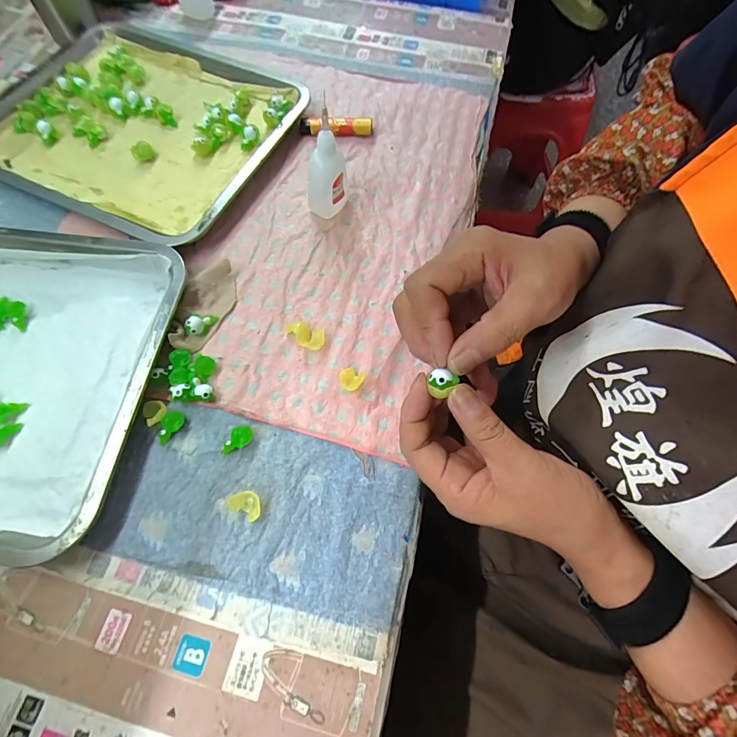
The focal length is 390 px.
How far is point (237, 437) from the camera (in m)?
0.293
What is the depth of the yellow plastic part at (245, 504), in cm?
28.1
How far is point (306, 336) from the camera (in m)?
0.336
